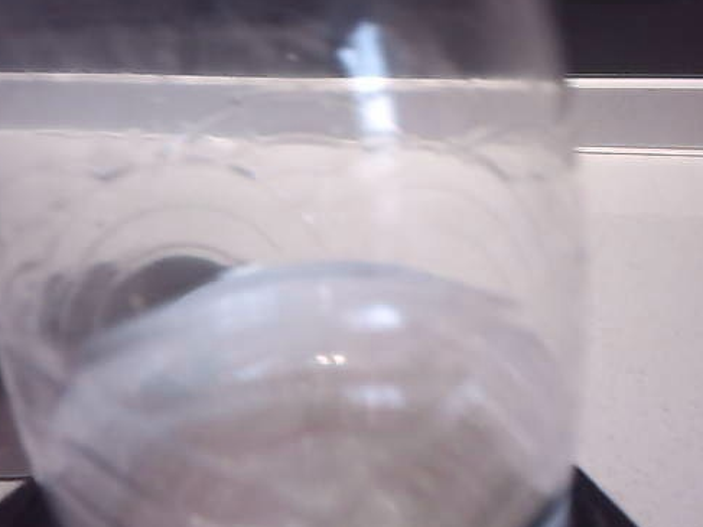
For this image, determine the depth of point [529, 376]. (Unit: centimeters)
Approximately 28.3 cm.
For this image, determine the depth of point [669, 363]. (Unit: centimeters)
Approximately 28.7 cm.
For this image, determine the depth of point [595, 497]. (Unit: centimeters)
Approximately 8.8 cm.
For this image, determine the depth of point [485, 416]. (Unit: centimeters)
Approximately 26.2 cm.
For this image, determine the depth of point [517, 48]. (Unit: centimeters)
Approximately 51.6 cm.
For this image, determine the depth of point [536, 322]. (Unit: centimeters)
Approximately 31.8 cm.
